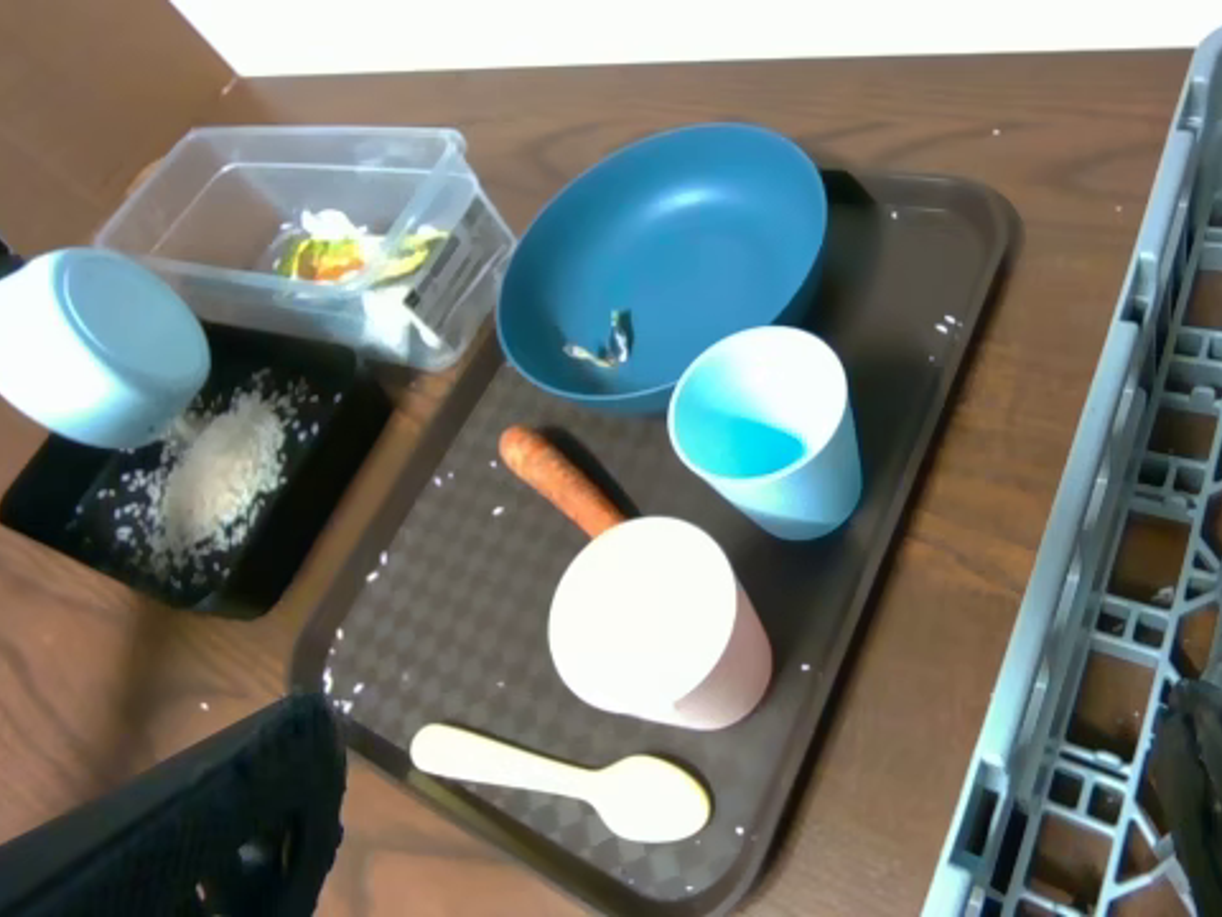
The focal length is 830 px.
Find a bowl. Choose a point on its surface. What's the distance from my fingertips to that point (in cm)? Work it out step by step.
Where the fingertips would meet: pixel (731, 758), depth ~ 9.5 cm
Bowl: pixel (665, 263), depth ~ 52.0 cm
Forward = object depth - fingertip depth = 52.0 - 9.5 = 42.5 cm
Right of the fingertips ~ -4.2 cm
Down from the fingertips ~ -15.5 cm
Total distance = sqrt(forward**2 + right**2 + down**2) = sqrt(42.5**2 + (-4.2)**2 + (-15.5)**2) = 45.4 cm
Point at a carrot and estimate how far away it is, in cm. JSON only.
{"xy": [533, 459], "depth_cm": 45.0}
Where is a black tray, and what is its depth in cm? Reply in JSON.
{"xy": [421, 650], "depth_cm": 44.3}
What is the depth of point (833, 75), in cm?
56.6
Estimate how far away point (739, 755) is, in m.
0.357
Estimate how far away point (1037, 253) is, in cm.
43.5
